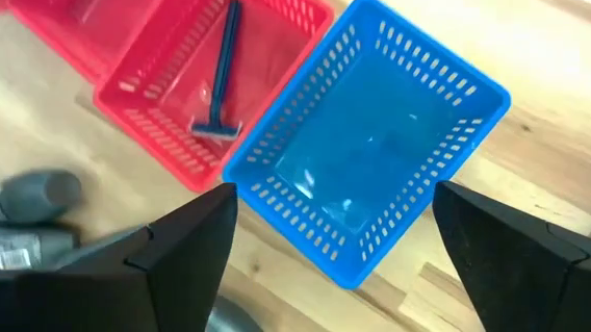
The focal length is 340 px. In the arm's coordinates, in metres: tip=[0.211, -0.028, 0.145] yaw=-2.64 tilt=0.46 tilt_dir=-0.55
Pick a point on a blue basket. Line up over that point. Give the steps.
Blue basket: pixel (365, 154)
Where the gripper would land: (374, 176)
Gap right in the image ≈ -0.007 m
Gap up in the image ≈ 0.016 m
Image right, in the arm's axes = (cos(yaw), sin(yaw)) = (cos(-2.64), sin(-2.64)) = (-0.877, -0.481)
Image up, in the arm's axes = (-sin(yaw), cos(yaw)) = (0.481, -0.877)
Move = gap right × image right + gap up × image up = -0.007 × (-0.877, -0.481) + 0.016 × (0.481, -0.877) = (0.014, -0.011) m
Target = tip + move = (0.211, -0.028) + (0.014, -0.011) = (0.225, -0.039) m
Length of the move = √(0.014² + (-0.011)²) = 0.018 m
Lined up already (within 0.02 m)? 0.018 < 0.02, so yes
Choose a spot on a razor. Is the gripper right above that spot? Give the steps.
Razor: pixel (222, 67)
Where the gripper would land: (374, 176)
Gap right in the image ≈ -0.118 m
Gap up in the image ≈ 0.086 m
Image right, in the arm's axes = (cos(yaw), sin(yaw)) = (cos(-2.64), sin(-2.64)) = (-0.877, -0.481)
Image up, in the arm's axes = (-sin(yaw), cos(yaw)) = (0.481, -0.877)
Move = gap right × image right + gap up × image up = -0.118 × (-0.877, -0.481) + 0.086 × (0.481, -0.877) = (0.145, -0.019) m
Target = tip + move = (0.211, -0.028) + (0.145, -0.019) = (0.356, -0.047) m
Length of the move = √(0.145² + (-0.019)²) = 0.146 m
Lined up (within 0.02 m)? 0.146 ≥ 0.02, so no
